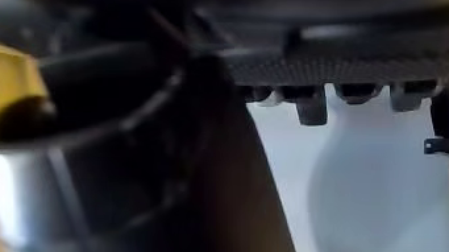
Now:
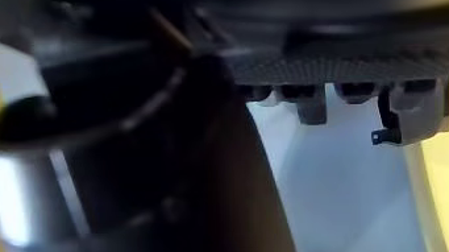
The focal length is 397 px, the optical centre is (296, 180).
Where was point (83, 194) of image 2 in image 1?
on the gripper
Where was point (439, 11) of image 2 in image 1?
on the gripper
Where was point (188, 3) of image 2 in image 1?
on the gripper
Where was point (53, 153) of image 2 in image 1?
on the gripper
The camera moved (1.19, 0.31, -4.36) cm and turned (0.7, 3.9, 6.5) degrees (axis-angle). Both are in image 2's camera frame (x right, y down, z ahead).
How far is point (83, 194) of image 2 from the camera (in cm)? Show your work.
Same point in image 1: it moves with the camera, so can't triangulate
Depth ≈ 3.7 cm
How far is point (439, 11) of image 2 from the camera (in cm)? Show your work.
Same point in image 1: it moves with the camera, so can't triangulate
Depth ≈ 5.8 cm
